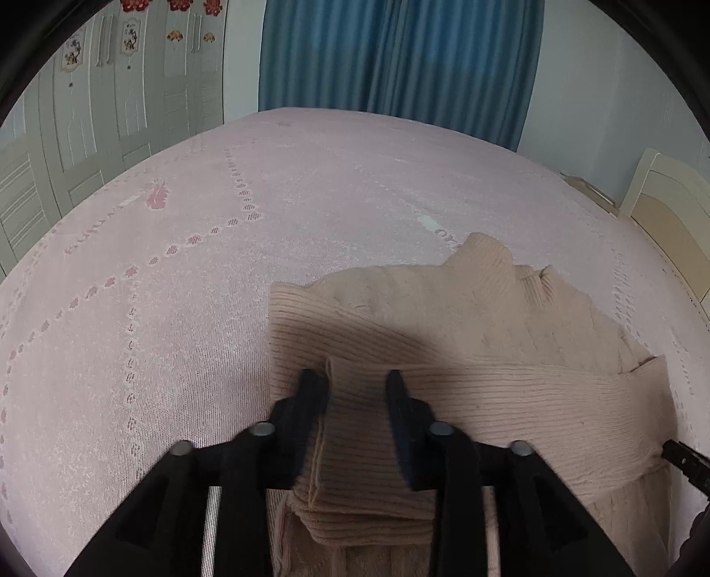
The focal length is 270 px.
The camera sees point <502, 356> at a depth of 172 mm.
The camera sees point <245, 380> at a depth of 150 mm.
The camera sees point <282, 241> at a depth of 249 mm.
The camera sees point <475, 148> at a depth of 806 mm.
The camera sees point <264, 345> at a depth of 169 mm.
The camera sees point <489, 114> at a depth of 1345 mm.
